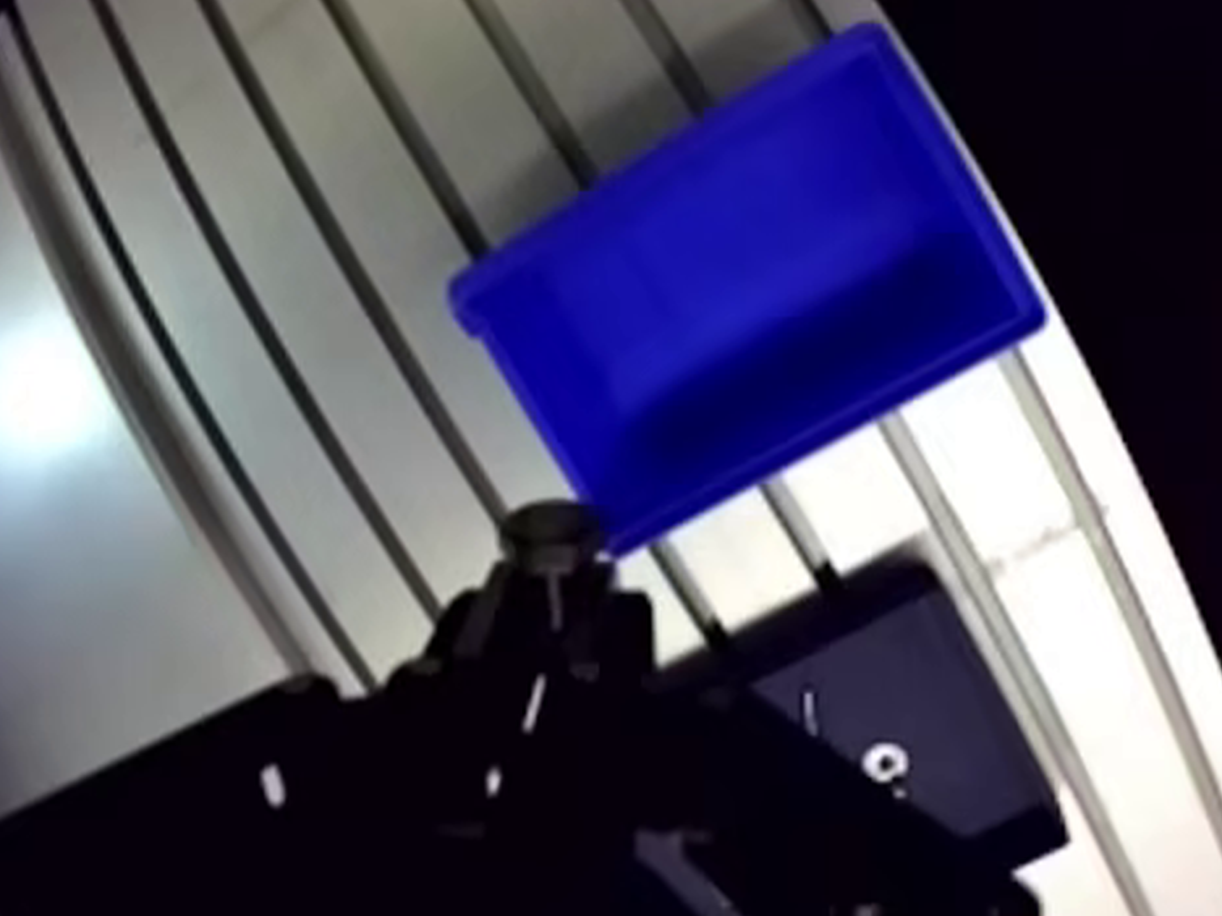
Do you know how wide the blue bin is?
About 10.0 cm.

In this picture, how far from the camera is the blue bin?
About 35.3 cm.

